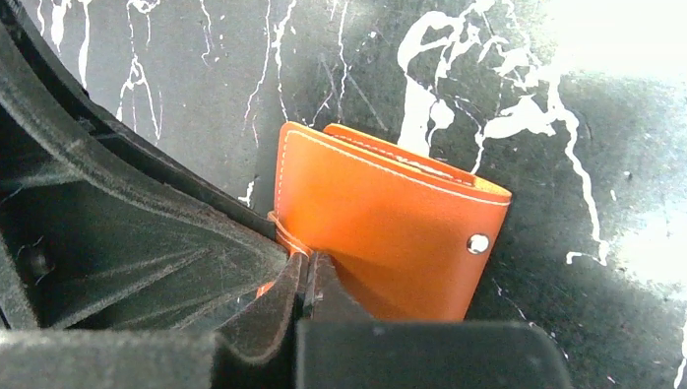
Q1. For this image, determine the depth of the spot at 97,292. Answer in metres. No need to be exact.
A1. The camera is 0.11 metres from the spot at 97,292.

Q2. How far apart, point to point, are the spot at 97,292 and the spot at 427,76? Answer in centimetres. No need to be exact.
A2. My estimate is 12 centimetres.

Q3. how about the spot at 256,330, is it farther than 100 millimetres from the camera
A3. no

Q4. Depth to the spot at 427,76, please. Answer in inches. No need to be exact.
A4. Its depth is about 5 inches.

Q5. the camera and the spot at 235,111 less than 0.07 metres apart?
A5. no

